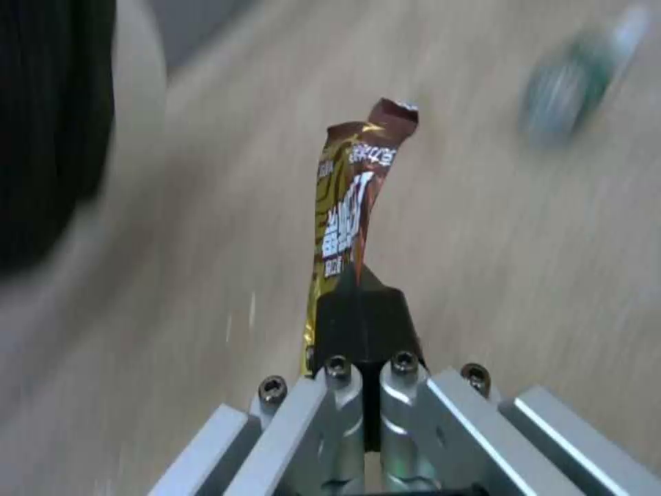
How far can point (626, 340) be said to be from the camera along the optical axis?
27.7 centimetres

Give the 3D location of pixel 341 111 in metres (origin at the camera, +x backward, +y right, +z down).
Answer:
(-0.550, 0.018, -0.160)

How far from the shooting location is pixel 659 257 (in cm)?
30.8

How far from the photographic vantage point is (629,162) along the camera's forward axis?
373mm

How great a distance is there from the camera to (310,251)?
15.92 inches

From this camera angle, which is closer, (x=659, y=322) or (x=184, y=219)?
(x=659, y=322)

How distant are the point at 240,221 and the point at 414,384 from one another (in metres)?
0.400

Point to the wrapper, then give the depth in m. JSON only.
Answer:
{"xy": [350, 207], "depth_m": 0.148}

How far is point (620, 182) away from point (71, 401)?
615 millimetres

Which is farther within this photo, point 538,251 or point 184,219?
point 184,219

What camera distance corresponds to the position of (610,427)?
0.247 m

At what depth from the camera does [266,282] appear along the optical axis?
1.292 feet

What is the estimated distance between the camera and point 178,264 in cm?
44.4

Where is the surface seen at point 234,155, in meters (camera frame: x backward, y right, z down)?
(-0.553, -0.155, -0.108)

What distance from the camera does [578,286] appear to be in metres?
0.310

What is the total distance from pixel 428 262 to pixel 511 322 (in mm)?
89

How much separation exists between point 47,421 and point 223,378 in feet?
0.643

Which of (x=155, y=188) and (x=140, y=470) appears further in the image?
(x=155, y=188)
